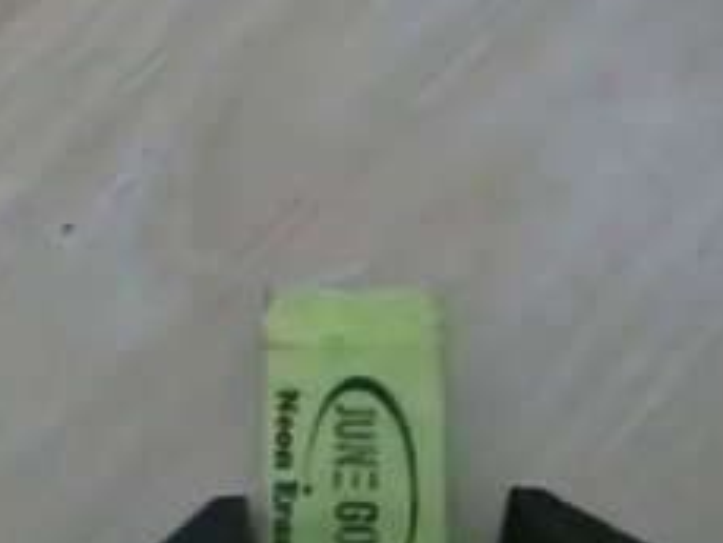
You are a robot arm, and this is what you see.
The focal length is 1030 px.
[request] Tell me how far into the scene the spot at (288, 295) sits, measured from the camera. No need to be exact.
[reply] 11 cm.
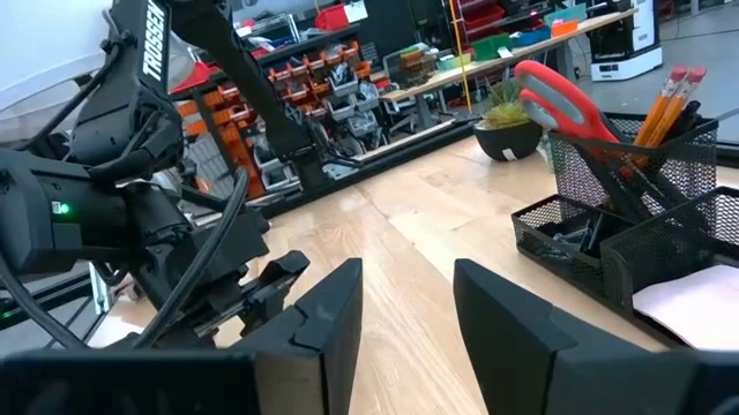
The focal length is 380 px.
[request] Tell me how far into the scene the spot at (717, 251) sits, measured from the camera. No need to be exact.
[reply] 29 cm.
